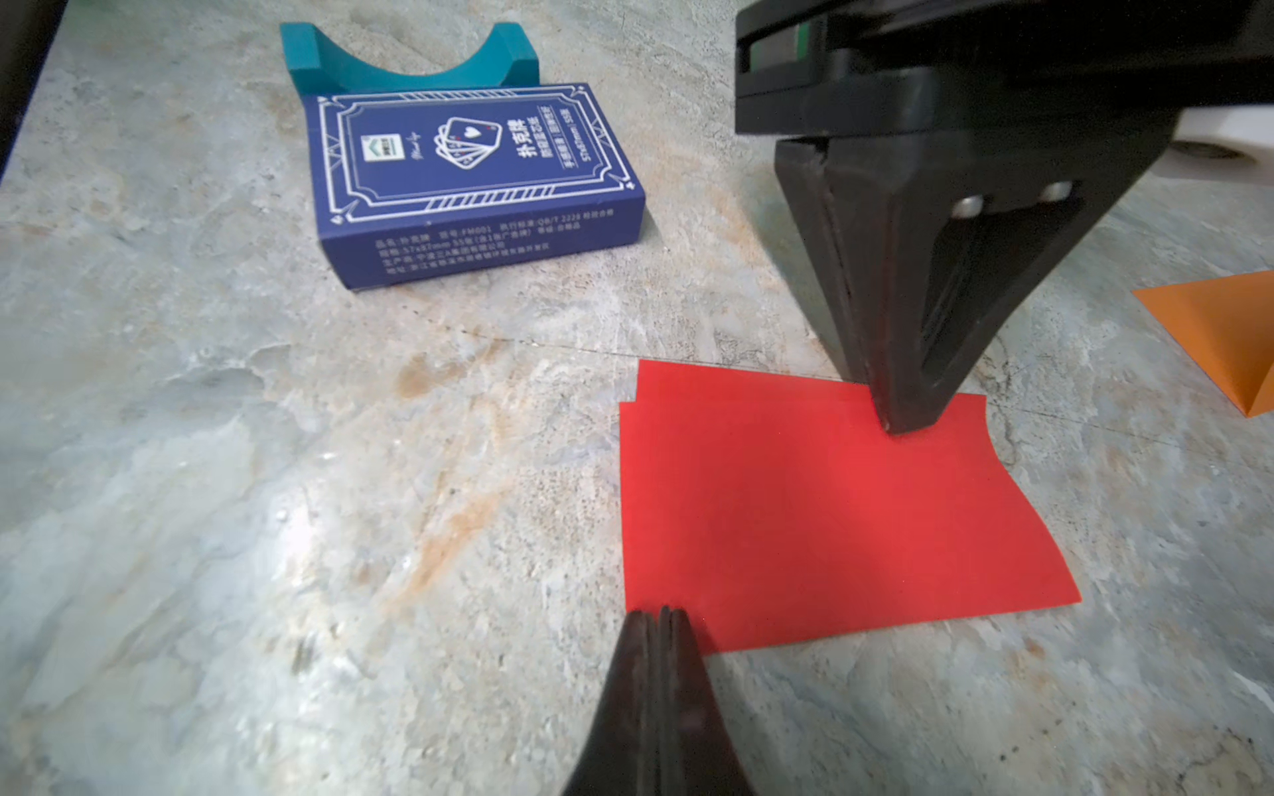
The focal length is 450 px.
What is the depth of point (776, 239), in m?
0.17
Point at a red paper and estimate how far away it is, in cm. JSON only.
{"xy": [807, 526], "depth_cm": 11.6}
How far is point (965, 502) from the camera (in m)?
0.13
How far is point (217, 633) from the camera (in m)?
0.09
